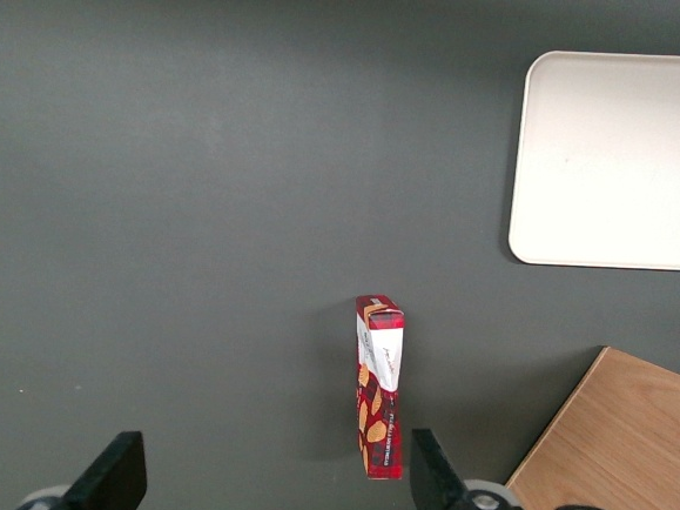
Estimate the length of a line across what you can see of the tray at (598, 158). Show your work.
Actual size ≈ 26.8 cm
Edge pixels: (593, 267), (602, 53)
Size in pixels = sqrt((602 - 593)^2 + (267 - 53)^2) = 214 px
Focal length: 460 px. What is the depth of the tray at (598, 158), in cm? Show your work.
Distance = focal length * actual size / size in pixels = 460 * 26.8 / 214 = 57.6 cm
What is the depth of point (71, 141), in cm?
59.2
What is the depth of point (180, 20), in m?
0.57
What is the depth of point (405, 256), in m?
0.61
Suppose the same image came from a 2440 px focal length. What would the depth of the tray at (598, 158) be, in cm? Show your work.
Distance = focal length * actual size / size in pixels = 2440 * 26.8 / 214 = 305.6 cm
